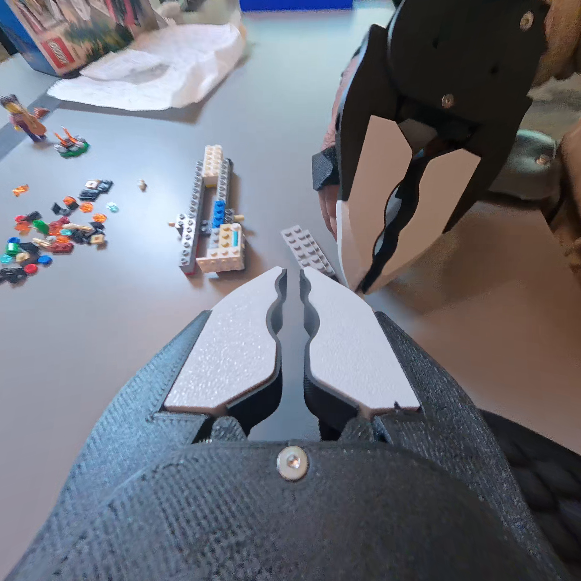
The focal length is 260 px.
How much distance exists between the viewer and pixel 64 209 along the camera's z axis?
9.63 inches

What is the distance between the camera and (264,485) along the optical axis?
0.156 feet

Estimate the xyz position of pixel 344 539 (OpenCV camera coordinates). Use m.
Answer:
(0.009, 0.040, 0.041)

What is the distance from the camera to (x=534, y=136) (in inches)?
9.95

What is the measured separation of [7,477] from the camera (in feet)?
0.466

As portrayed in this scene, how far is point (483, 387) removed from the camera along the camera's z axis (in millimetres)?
153

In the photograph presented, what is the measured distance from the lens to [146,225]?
9.23 inches

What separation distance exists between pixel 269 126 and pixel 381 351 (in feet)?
1.051

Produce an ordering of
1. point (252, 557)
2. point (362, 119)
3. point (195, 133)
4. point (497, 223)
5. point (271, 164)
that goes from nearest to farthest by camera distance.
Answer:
point (252, 557), point (362, 119), point (497, 223), point (271, 164), point (195, 133)

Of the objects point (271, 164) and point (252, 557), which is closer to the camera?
point (252, 557)

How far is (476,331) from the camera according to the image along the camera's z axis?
0.171 metres

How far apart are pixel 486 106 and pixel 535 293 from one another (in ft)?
0.450

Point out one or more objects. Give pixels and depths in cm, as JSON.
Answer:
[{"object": "white paper bag", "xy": [160, 68], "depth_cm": 39.7}, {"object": "minifigure", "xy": [25, 118], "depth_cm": 29.0}, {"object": "small campfire build", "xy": [72, 144], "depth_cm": 29.4}, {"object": "set box", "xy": [54, 25], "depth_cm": 37.4}, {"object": "flat grey studded plate", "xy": [306, 249], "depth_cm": 19.6}, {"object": "grey table", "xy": [154, 329], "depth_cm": 18.3}]

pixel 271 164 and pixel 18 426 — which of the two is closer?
pixel 18 426

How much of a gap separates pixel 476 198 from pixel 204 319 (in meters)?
0.152

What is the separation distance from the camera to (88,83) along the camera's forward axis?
368 mm

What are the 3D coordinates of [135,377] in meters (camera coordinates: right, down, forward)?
(-0.042, 0.024, 0.071)

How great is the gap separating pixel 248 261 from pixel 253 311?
12.0 centimetres
